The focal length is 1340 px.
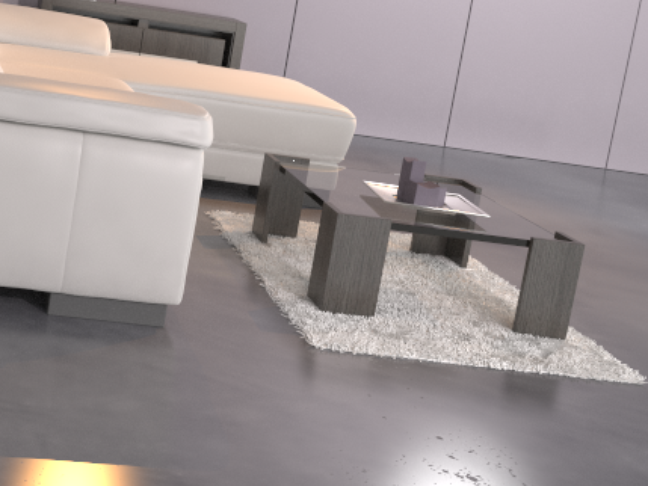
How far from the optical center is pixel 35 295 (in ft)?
10.8

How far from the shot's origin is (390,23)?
7.54m

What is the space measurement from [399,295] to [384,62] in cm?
381

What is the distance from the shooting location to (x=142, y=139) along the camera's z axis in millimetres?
3101

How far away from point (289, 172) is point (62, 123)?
124 cm

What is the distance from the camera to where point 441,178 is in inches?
179

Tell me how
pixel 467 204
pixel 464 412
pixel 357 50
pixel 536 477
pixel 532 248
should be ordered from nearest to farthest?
pixel 536 477 < pixel 464 412 < pixel 532 248 < pixel 467 204 < pixel 357 50

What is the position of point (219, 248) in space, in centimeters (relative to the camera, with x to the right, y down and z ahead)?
(-33, 2, 418)

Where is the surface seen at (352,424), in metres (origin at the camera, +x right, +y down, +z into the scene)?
(0.06, 0.37, 2.81)

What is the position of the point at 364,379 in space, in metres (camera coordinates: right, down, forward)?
(0.09, 0.31, 3.13)

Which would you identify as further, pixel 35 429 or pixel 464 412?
pixel 464 412

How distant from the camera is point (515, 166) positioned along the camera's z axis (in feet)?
24.5

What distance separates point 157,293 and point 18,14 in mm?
2591

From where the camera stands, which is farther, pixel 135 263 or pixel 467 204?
pixel 467 204

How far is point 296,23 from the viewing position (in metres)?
7.40

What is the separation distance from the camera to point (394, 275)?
165 inches

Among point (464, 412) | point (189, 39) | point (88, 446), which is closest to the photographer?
point (88, 446)

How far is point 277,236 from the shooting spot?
4431 mm

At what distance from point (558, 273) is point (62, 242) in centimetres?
141

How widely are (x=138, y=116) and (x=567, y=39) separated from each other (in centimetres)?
518

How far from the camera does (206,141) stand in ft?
10.2

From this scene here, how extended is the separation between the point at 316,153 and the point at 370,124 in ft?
8.53

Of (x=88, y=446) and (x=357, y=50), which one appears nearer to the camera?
(x=88, y=446)
